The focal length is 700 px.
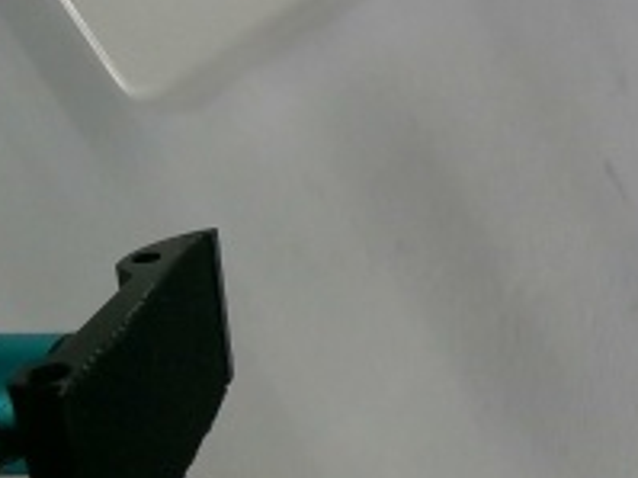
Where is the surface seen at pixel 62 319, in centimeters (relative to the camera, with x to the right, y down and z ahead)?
(-7.8, 2.5, 23.1)

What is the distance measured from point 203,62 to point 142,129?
4.2 centimetres

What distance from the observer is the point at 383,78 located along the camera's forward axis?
21.3 centimetres

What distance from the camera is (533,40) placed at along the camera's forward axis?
207 mm

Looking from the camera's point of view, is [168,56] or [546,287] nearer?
[168,56]

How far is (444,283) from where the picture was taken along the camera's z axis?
0.22 meters

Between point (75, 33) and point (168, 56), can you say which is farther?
point (75, 33)

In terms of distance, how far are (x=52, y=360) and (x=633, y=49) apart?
0.19 m

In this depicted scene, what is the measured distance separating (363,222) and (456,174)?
33mm

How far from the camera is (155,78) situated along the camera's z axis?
0.19m

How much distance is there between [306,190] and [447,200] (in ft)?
0.14

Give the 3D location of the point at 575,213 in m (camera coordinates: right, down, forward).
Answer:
(0.081, -0.008, 0.211)

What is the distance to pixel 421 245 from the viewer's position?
217 mm

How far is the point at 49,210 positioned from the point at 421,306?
0.12 m

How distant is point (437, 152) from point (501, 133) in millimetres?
21

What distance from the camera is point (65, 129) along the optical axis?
0.22 m

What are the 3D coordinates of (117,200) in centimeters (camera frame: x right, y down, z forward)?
(-6.0, -1.2, 22.5)

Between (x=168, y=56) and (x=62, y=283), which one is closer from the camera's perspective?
(x=168, y=56)

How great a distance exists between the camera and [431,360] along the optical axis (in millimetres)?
221

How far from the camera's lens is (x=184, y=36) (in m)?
0.19

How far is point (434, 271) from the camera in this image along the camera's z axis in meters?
0.22
